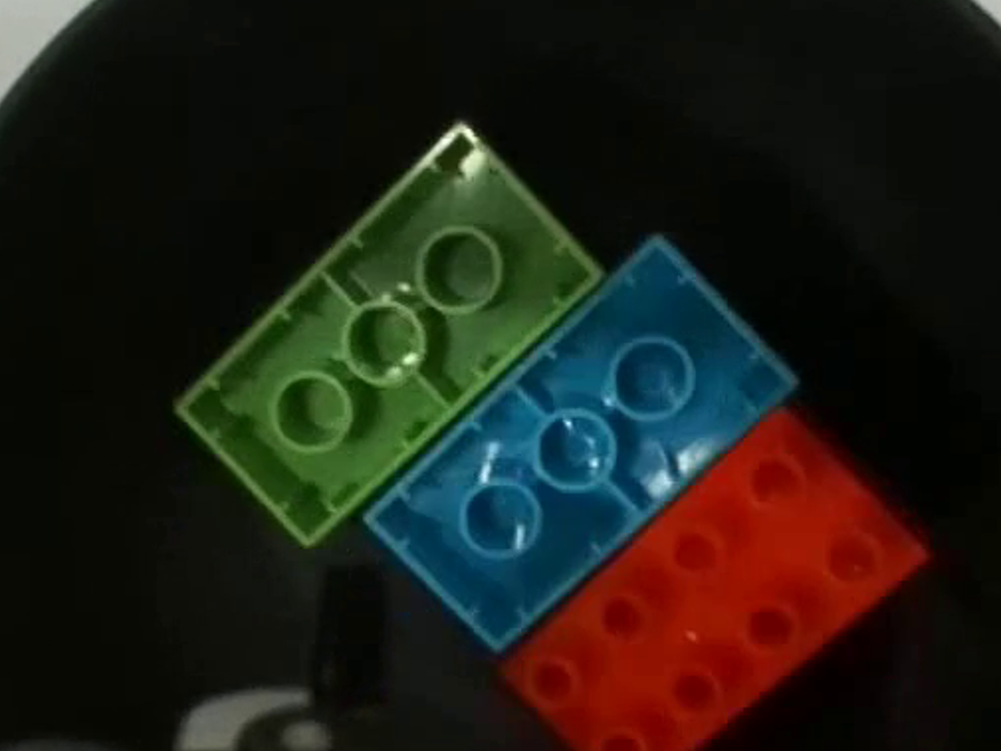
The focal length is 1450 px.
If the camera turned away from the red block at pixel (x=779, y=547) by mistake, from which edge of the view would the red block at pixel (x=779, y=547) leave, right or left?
right

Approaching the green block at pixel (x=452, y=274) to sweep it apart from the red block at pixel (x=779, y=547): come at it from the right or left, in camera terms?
right

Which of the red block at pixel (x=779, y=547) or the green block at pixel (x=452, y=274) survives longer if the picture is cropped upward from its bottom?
the green block

